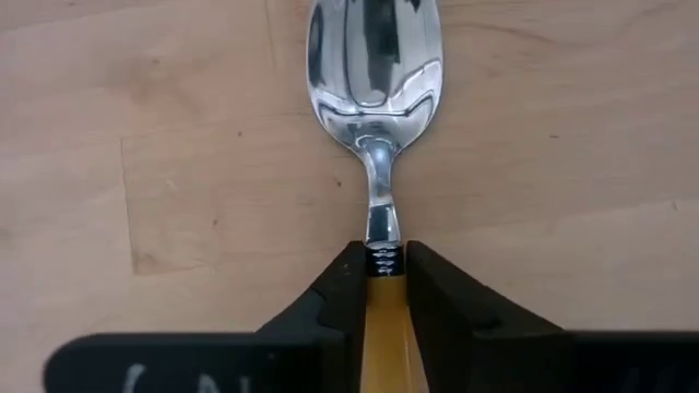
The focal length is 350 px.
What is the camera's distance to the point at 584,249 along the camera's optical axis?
102 mm

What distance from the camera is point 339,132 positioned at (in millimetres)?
102

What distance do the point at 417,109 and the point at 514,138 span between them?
0.102ft

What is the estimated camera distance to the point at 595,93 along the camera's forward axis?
0.105 metres

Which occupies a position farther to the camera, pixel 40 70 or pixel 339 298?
pixel 40 70

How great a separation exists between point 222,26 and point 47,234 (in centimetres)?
8.6

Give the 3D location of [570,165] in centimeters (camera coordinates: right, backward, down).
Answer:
(6.5, -10.4, -1.0)

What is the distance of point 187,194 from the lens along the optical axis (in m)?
0.109

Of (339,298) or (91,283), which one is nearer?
(339,298)

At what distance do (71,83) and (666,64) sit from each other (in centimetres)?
18.4

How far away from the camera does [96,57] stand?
113 millimetres

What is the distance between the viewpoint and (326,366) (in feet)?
0.142

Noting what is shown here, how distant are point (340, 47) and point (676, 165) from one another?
0.104 metres

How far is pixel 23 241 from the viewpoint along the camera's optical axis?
0.363 ft

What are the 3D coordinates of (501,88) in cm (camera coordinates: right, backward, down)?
(4.5, -10.6, -3.4)

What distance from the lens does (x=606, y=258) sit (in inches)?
4.01

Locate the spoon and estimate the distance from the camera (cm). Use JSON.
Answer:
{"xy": [374, 66], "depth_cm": 10.0}
